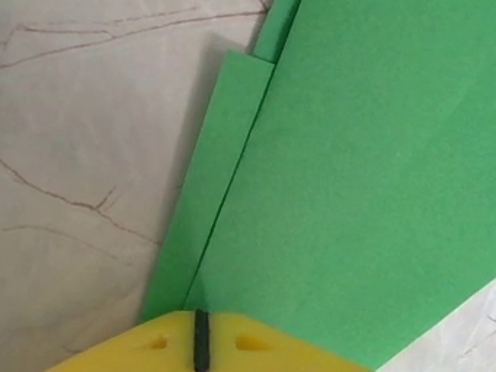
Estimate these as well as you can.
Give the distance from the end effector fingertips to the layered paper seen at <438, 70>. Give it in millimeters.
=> 67 mm
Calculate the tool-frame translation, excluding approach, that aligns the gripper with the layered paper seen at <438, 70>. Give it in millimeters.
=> right: 45 mm / up: 35 mm
